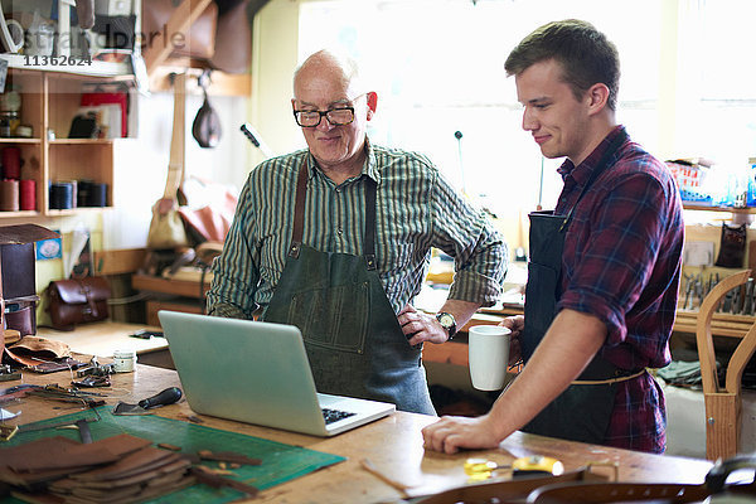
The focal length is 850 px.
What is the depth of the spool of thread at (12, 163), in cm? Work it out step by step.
Edge pixels: (10, 146), (10, 179)
Actual size across the view: about 17.1 cm
Apparent size = 179 - 146 = 33 px
Distance from the camera = focal length * actual size / apparent size = 850 * 17.1 / 33 = 440.5 cm
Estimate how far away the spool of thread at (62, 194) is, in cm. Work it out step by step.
Edge pixels: (61, 182), (61, 210)
Actual size across the view: about 14.9 cm
Apparent size = 210 - 182 = 28 px
Distance from the camera = focal length * actual size / apparent size = 850 * 14.9 / 28 = 452.3 cm
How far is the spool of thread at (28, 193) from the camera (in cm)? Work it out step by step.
Edge pixels: (27, 179), (28, 211)
Actual size across the view: about 16.6 cm
Apparent size = sqrt((28 - 27)^2 + (211 - 179)^2) = 32 px
Distance from the camera = focal length * actual size / apparent size = 850 * 16.6 / 32 = 440.9 cm
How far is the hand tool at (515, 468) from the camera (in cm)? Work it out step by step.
Edge pixels: (464, 469), (563, 464)
Actual size across the view: about 18.6 cm
Apparent size = sqrt((563 - 464)^2 + (469 - 464)^2) = 99 px
Distance from the camera = focal length * actual size / apparent size = 850 * 18.6 / 99 = 159.7 cm
